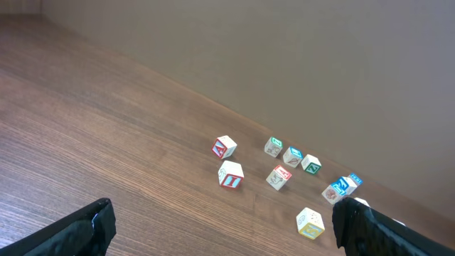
How far does the hand need to go straight ahead to be even with the cream cube at (x=310, y=224)? Answer in a sentence.
For the fingertips to be even with the cream cube at (x=310, y=224), the arm must advance 0.177 metres.

How far does the hand need to go straight ahead to be even with the red-numbered cube at (x=229, y=171)? Answer in a sentence.
For the fingertips to be even with the red-numbered cube at (x=229, y=171), the arm must advance 0.219 metres.

Need to align with the cream cube at (x=310, y=224): what's my horizontal and vertical correction? Answer in a sentence.
To line the gripper up with the cream cube at (x=310, y=224), it should move 0.124 metres to the right and 0.209 metres down.

